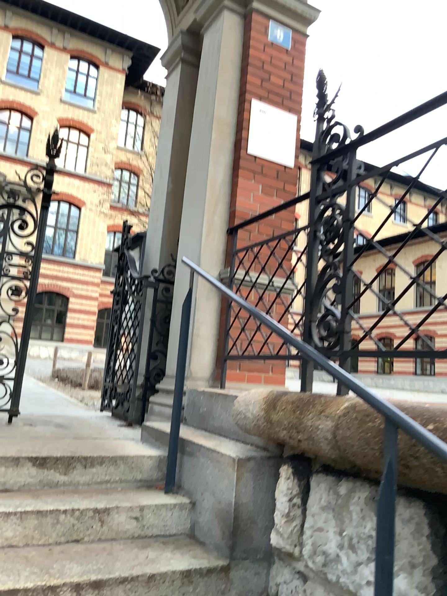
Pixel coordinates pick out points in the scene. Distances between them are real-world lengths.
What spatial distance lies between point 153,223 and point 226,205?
981 mm

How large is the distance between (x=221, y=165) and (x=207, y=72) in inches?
33.1

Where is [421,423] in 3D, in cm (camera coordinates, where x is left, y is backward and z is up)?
(-59, -147, -39)

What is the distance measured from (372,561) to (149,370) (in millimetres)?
2526

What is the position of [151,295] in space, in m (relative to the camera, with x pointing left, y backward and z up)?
(0.55, -3.85, -0.03)

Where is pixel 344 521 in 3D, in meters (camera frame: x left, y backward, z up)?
(-0.38, -1.55, -0.72)

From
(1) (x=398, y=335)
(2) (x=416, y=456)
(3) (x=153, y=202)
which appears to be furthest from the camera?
(3) (x=153, y=202)

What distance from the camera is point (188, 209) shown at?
11.8ft

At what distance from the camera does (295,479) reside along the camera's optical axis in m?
1.87

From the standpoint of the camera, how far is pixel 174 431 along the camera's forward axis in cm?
259

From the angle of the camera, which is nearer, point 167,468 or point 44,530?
point 44,530

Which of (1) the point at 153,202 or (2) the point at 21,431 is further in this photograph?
(1) the point at 153,202

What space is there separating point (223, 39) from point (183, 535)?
333 centimetres

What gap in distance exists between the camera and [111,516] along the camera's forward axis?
6.66 feet

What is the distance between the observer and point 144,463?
249cm

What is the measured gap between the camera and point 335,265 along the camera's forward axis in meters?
2.01

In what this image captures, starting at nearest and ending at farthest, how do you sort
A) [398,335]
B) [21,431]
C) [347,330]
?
[398,335] < [347,330] < [21,431]

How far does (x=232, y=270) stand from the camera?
320 cm

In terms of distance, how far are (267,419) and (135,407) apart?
191 centimetres

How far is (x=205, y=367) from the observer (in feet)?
10.6

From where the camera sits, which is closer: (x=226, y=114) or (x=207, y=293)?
(x=207, y=293)

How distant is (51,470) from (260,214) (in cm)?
168

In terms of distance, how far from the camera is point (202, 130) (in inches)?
144
